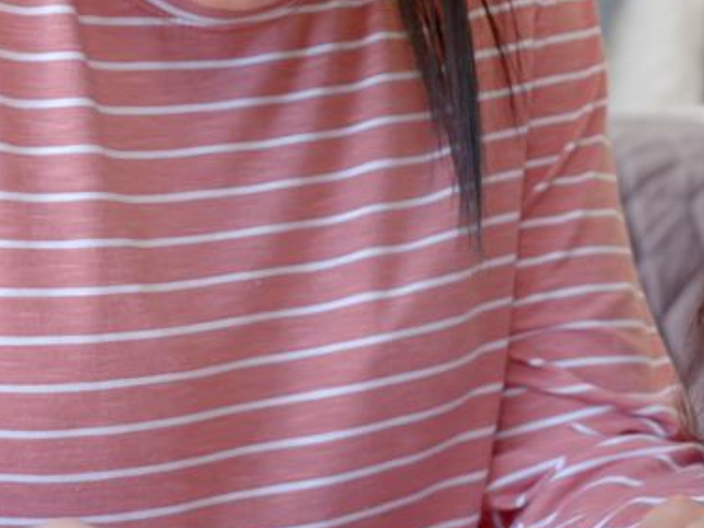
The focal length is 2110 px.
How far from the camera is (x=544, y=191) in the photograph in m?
1.32

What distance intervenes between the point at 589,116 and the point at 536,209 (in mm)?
76

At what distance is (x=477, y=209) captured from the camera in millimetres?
1231

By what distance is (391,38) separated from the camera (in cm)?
126

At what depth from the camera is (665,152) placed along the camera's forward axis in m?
2.78

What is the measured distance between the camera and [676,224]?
104 inches

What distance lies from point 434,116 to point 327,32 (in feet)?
0.26

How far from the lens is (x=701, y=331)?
4.35 feet

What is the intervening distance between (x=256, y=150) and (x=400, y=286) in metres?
0.12

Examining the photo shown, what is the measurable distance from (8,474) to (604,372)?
1.21ft

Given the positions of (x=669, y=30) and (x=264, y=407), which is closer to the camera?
(x=264, y=407)

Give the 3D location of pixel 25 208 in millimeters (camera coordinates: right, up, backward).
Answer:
(-173, 30, -1159)

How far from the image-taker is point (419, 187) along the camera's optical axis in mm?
1252

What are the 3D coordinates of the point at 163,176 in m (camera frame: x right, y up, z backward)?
(-0.10, 0.05, -1.20)

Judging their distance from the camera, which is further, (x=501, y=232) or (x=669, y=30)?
(x=669, y=30)

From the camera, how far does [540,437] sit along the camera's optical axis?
131 centimetres

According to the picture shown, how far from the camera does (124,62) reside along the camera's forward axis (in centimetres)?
119

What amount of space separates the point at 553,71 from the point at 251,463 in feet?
1.02

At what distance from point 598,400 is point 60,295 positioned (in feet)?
1.12

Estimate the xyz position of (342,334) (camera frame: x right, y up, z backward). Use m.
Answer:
(-0.01, -0.04, -1.23)

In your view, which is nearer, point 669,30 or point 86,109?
point 86,109
